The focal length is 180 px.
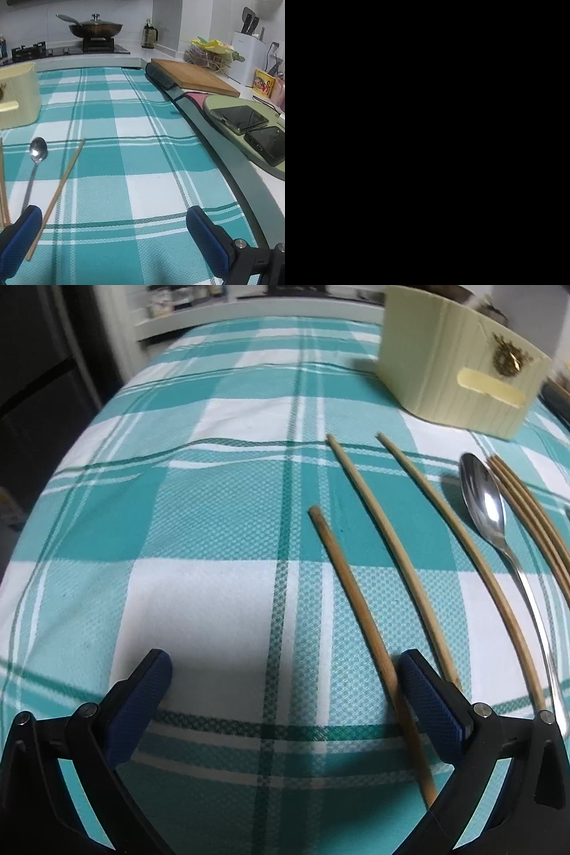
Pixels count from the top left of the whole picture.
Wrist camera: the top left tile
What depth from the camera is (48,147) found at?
0.285 meters

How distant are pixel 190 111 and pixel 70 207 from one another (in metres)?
0.320

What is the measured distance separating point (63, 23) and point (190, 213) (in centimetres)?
137.7

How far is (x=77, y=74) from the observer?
2.084ft

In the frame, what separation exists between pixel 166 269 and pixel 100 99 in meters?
0.426

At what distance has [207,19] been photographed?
2.488 ft

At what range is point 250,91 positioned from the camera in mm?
633

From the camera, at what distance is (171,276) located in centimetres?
15.0

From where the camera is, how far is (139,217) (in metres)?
0.208

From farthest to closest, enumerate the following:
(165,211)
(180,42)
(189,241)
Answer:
(180,42) > (165,211) > (189,241)

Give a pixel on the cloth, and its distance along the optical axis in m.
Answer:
[116, 157], 0.290 m

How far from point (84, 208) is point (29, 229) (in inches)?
5.32

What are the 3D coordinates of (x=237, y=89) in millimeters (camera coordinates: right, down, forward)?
(385, -215, 604)

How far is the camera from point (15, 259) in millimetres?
54

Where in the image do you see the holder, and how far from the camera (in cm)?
(8,97), 27.5 cm

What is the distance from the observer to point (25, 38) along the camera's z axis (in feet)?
3.003

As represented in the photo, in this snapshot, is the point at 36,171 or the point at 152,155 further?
the point at 152,155

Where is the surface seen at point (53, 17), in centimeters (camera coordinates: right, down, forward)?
(-58.2, -92.8, 90.0)

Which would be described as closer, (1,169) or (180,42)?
(1,169)
